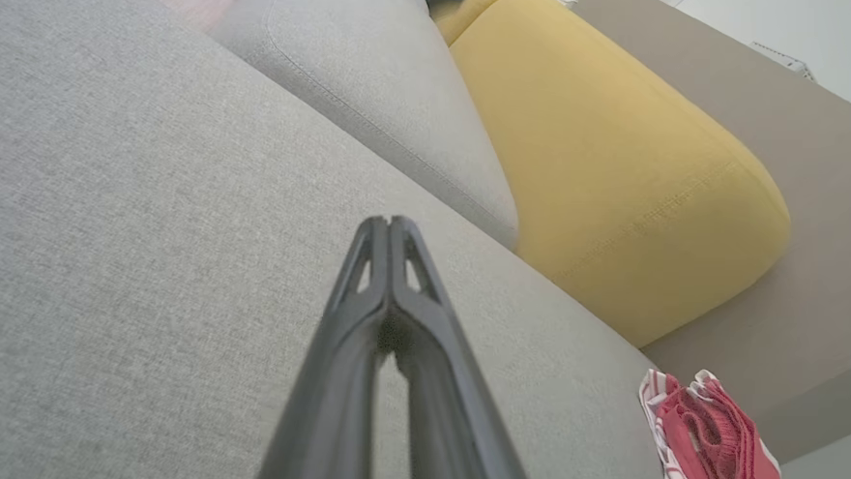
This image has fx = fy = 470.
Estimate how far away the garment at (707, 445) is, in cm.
41.3
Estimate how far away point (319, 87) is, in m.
0.61
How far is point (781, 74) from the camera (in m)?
1.00
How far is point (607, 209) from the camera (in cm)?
76.2
